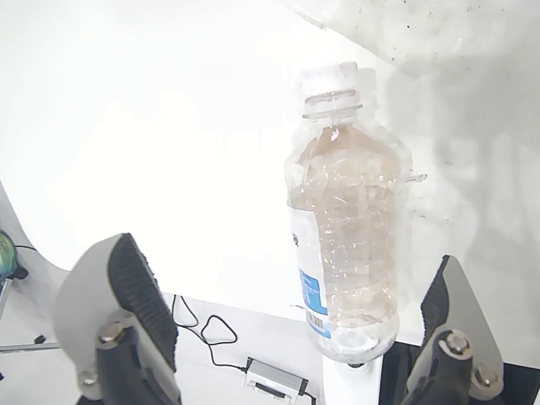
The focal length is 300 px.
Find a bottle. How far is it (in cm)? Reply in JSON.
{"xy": [342, 175], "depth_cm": 15.3}
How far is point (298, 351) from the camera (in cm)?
125.6
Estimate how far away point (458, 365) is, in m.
0.077
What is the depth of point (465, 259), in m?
0.210
